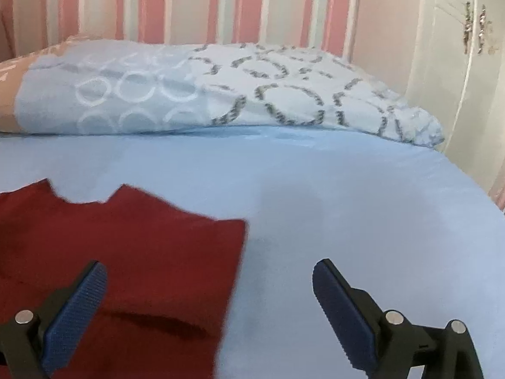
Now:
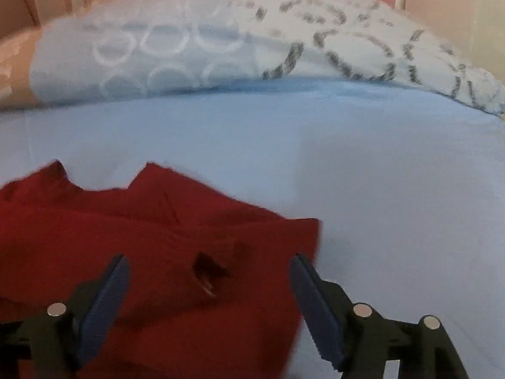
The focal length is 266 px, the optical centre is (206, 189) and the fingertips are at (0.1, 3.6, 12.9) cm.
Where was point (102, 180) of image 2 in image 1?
[83, 195]
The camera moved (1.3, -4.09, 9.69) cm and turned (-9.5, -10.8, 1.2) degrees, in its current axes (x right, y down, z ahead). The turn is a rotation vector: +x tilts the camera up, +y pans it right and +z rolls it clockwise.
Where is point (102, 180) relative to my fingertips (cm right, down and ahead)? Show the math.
Match in image 1: (83, 195)
Lens distortion: too large to triangulate
Depth by eye ≈ 31.9 cm
Right of the camera ≈ -13.3 cm
Down from the camera ≈ -1.2 cm
Offset = (right, down, depth) - fingertips = (-13.3, -1.2, 31.9) - (0.1, 3.6, 12.9) = (-13.4, -4.8, 19.0) cm
If I closed now, would that point be between the fingertips? no
